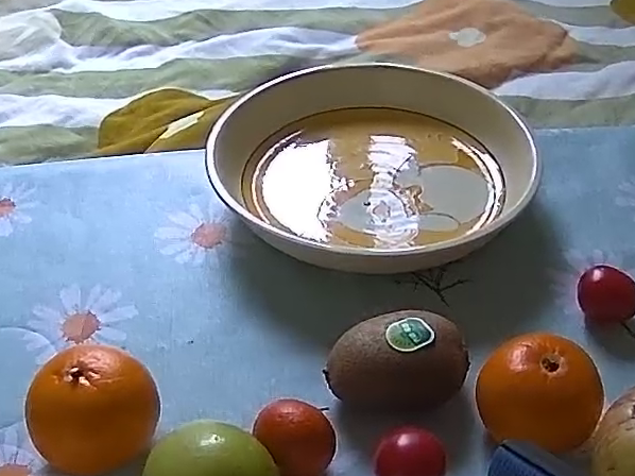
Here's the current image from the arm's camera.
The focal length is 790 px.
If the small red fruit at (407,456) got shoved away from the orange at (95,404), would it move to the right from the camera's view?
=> Yes
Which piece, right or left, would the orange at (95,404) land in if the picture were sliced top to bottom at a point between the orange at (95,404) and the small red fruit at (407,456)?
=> Left
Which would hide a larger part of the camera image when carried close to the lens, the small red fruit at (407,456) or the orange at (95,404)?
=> The orange
